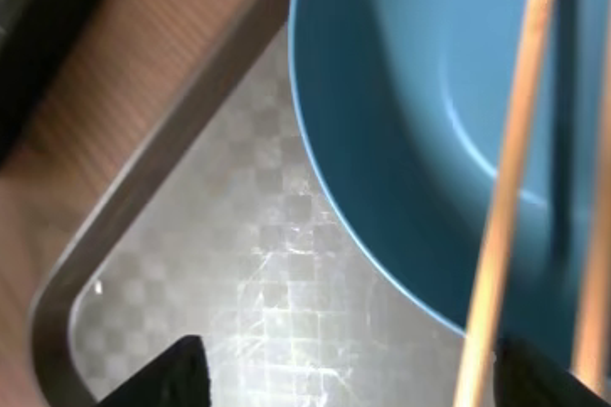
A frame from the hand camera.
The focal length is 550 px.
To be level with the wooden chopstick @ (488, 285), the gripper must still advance 0.060 meters.
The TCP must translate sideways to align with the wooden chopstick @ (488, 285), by 0.043 meters right.
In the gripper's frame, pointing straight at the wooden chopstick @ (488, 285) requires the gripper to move down.
